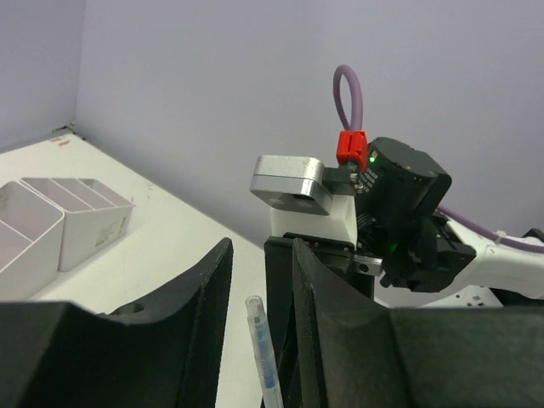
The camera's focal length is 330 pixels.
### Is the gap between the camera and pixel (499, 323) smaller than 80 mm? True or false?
true

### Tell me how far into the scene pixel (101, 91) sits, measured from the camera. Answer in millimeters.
I'd estimate 786 mm.

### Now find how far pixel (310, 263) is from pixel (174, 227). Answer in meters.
Just about 0.635 m.

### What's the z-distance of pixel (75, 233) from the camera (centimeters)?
Estimated at 48.7 cm.

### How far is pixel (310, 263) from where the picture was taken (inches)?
4.4 in, roughly.

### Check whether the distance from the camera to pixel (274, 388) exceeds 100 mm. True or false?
true

